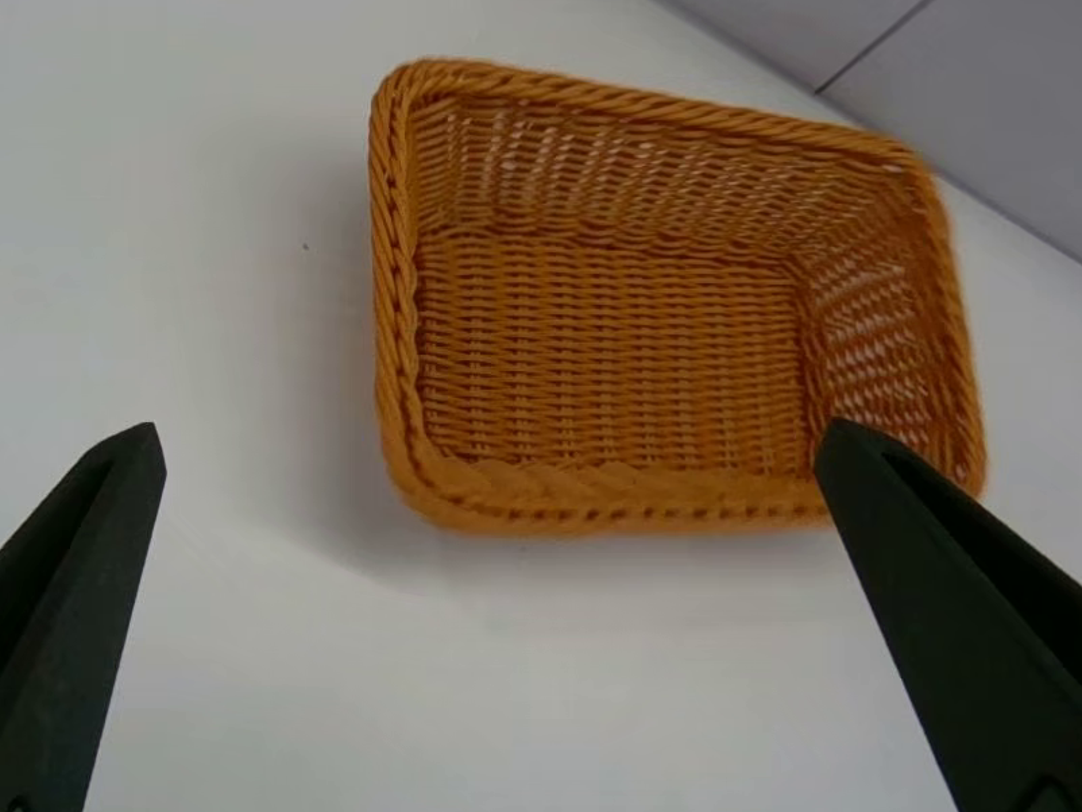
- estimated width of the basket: 8 inches
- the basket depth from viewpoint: 19 inches
